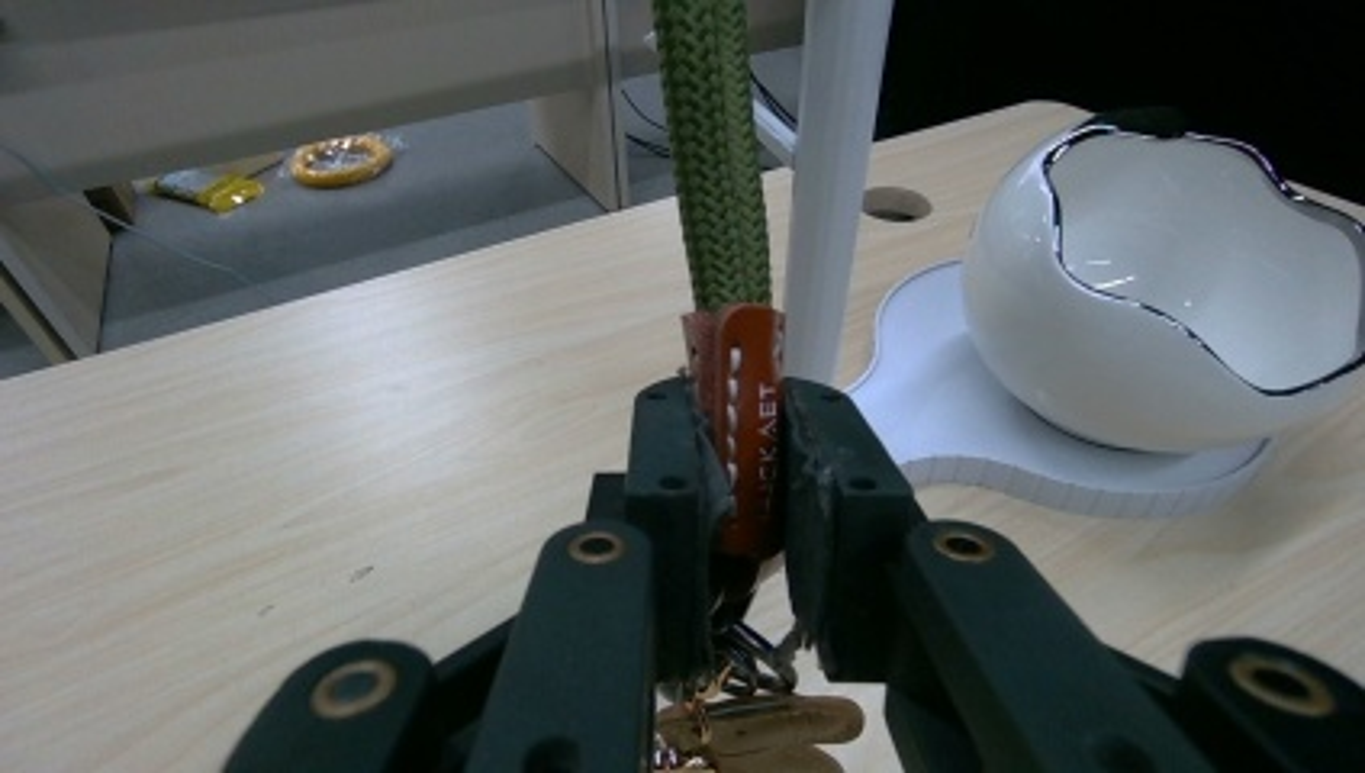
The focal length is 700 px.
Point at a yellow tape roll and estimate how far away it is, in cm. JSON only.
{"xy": [339, 162], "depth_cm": 202.1}
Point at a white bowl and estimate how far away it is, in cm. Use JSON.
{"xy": [1163, 291], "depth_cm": 30.6}
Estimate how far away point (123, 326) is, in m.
1.491
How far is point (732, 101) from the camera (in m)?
0.093
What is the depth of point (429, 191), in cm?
196.7
